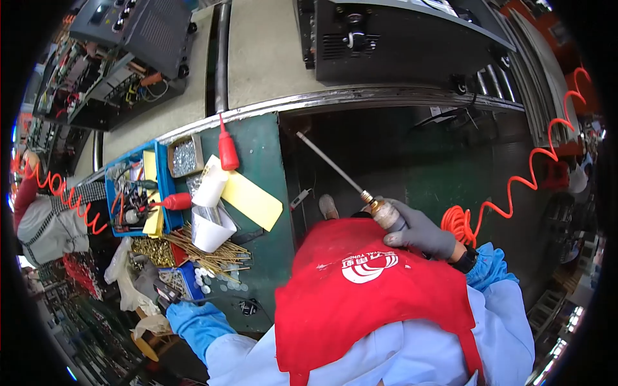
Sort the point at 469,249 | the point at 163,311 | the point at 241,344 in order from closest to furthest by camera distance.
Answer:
the point at 241,344 → the point at 469,249 → the point at 163,311

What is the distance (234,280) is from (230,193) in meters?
0.269

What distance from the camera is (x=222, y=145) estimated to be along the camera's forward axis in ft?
1.561

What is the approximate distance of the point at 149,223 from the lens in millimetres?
435

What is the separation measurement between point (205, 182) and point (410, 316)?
0.531 m

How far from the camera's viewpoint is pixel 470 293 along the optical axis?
15.2 cm

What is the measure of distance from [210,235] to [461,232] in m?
0.618

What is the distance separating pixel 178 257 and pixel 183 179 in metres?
0.241

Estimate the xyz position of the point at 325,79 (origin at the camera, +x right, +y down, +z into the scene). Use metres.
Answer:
(0.042, -0.315, 0.508)

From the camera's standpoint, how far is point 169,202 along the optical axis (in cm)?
42.6

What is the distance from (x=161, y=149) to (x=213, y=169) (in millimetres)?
191

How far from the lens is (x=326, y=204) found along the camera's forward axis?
124.4 cm

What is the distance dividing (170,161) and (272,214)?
1.175 feet

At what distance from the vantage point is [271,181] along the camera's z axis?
506 mm

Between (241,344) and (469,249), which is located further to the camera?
(469,249)

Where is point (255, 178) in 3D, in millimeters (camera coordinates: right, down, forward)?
(-148, -28, 513)

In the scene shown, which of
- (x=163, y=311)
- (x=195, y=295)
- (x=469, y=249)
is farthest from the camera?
(x=195, y=295)

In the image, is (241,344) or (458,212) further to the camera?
(458,212)

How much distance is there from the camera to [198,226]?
44.1 centimetres

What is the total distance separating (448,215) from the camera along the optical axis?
0.370 meters

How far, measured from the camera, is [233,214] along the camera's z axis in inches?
20.32

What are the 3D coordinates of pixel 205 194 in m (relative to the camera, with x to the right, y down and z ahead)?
(-0.283, 0.016, 0.477)
